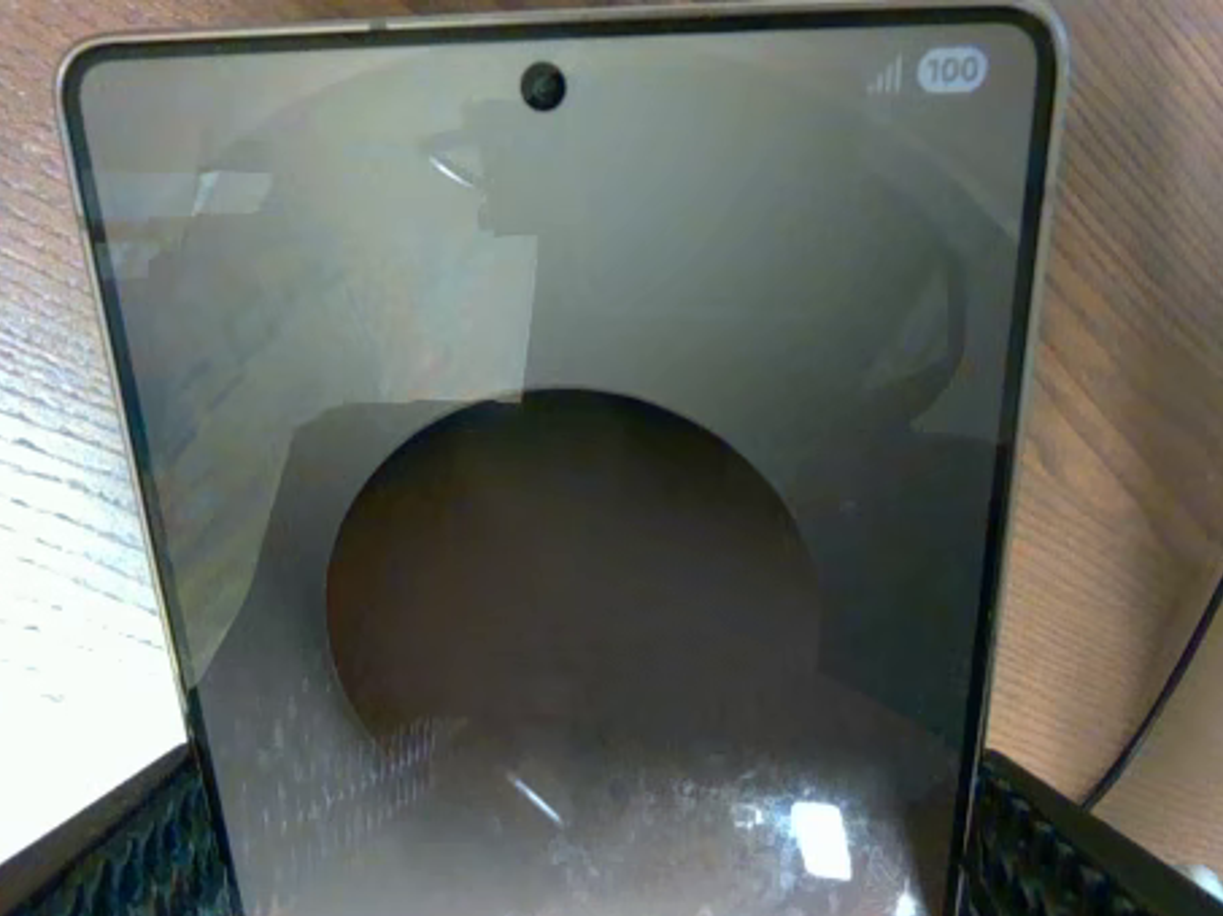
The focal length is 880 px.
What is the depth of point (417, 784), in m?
0.08
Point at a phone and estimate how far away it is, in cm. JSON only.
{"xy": [562, 279], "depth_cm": 6.6}
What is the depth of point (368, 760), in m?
0.08
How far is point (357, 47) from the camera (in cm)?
6.1
